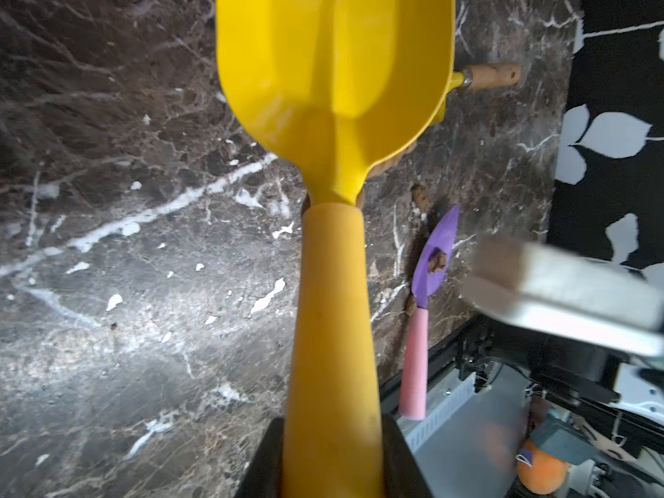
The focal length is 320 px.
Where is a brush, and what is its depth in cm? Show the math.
Position in the image: (566, 295)
Edges: (561, 336), (580, 257)
Apparent size = √((580 − 561)² + (336 − 257)²) = 81 px
True size ≈ 2.8 cm
Distance = focal length × true size ÷ apparent size = 320 × 2.8 ÷ 81 = 11.1 cm
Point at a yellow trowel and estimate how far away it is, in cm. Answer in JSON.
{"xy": [335, 66], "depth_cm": 9.7}
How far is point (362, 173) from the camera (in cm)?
9.4
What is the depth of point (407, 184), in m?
0.313
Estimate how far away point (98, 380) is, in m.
0.167
